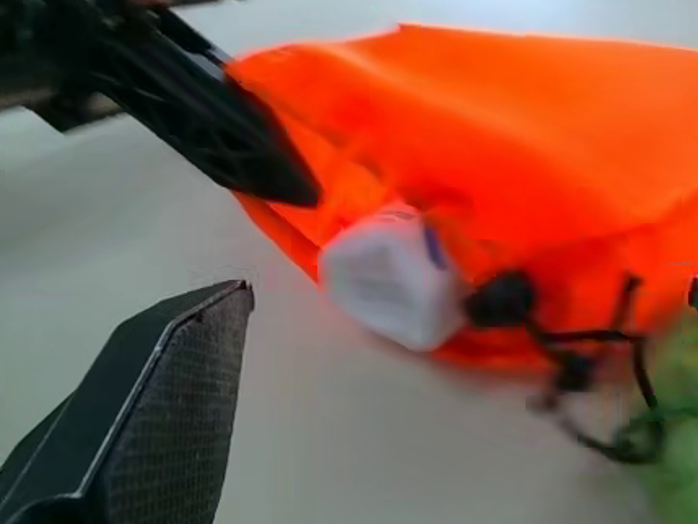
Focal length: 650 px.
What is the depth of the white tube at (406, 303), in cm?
17.6
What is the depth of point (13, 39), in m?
0.172
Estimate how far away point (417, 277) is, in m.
0.163
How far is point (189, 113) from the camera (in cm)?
17.4
